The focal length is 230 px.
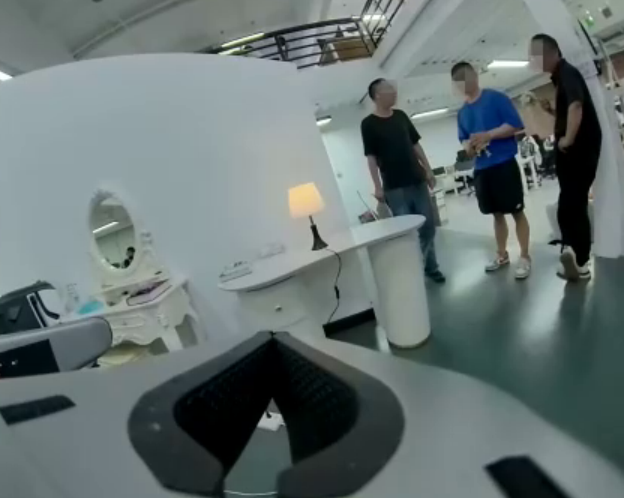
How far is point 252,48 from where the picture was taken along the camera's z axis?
2832 millimetres

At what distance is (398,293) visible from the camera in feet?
4.230

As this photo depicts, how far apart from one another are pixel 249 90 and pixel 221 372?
178.1cm

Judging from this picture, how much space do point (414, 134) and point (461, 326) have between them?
1591mm

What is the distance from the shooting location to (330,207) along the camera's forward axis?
158.8 cm

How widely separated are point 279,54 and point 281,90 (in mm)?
2448

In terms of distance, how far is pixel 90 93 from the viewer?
1.074m

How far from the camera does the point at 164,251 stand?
1.461m

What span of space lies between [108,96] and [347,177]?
393.7 centimetres

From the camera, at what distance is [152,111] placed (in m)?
1.244

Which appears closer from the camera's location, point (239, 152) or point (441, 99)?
point (239, 152)

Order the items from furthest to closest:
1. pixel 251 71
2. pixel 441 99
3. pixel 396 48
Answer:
pixel 441 99
pixel 396 48
pixel 251 71

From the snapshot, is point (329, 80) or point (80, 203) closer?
point (80, 203)

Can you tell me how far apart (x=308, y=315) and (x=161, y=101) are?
1.819 metres

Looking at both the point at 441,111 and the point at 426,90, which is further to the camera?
the point at 441,111

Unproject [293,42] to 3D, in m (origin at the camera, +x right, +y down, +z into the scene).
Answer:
(-0.175, -3.327, 2.822)

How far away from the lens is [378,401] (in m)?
0.063

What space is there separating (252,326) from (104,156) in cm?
171.4

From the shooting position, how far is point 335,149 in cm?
418.7

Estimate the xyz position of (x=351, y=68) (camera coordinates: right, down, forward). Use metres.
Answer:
(0.698, -2.673, 2.823)

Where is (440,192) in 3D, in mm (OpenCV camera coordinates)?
(2561, -1050, 4226)

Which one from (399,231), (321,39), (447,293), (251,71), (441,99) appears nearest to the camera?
(399,231)

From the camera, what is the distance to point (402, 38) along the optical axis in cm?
218.8
